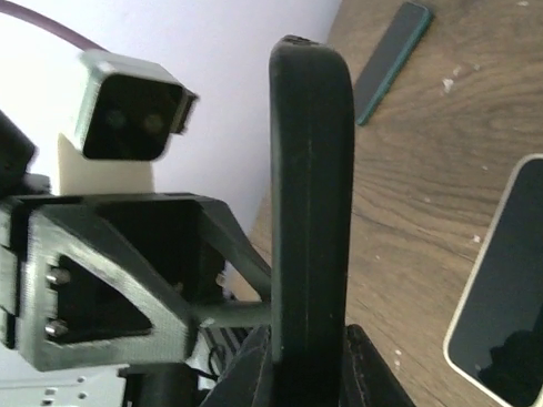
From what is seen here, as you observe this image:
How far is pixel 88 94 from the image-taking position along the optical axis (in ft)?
0.597

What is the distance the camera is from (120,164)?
214 millimetres

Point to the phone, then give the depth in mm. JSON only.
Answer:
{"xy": [311, 206], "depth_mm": 65}

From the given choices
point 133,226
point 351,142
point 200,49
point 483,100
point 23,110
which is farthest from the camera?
point 200,49

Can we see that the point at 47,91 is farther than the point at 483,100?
Yes

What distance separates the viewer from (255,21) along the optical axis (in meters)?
0.742

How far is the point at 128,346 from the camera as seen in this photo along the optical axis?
6.25 inches

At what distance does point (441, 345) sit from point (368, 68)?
13.75 inches

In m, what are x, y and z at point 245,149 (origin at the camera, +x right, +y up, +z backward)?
(-0.044, 0.097, -0.773)

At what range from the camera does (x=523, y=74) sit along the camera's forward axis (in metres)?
0.317

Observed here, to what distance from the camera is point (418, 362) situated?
1.046ft

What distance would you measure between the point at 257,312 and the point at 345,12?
0.620 metres

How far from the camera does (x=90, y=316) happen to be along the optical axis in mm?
182

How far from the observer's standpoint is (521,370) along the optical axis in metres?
0.235

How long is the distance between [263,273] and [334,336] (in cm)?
11.3

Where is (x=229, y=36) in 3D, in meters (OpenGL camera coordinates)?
(-0.071, 0.284, -0.732)

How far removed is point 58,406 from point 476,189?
41.8 cm

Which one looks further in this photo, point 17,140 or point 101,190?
point 17,140
